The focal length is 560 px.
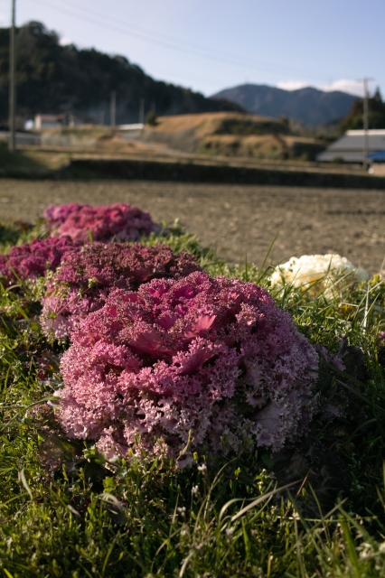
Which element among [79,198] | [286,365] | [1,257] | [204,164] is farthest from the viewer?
[204,164]

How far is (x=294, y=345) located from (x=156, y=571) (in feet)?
2.58

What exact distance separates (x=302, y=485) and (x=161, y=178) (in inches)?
867

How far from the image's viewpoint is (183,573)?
51.6 inches

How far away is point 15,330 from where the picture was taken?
2625mm

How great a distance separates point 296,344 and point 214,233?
6.16 metres

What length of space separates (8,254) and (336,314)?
6.71 feet

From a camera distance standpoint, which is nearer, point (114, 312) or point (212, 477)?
point (212, 477)

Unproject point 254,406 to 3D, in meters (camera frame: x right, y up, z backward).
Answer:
(0.19, -0.36, -1.72)

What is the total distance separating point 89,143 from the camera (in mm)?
48625

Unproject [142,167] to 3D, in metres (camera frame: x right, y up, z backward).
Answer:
(-2.05, 4.97, -22.72)

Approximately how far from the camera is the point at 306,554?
54.7 inches

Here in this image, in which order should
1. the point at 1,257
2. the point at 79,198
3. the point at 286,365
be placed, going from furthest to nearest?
the point at 79,198 > the point at 1,257 > the point at 286,365

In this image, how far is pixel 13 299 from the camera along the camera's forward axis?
9.95ft

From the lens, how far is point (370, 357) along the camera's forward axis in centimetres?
233

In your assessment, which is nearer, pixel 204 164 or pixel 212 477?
pixel 212 477

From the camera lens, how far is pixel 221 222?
9.39 m

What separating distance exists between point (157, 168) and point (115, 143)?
26441 millimetres

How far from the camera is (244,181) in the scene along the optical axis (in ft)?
78.8

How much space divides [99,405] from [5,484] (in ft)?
1.48

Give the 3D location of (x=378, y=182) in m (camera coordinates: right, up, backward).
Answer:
(8.69, 4.97, -25.98)

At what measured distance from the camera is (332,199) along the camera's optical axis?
16.6 meters

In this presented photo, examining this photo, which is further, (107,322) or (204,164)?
(204,164)
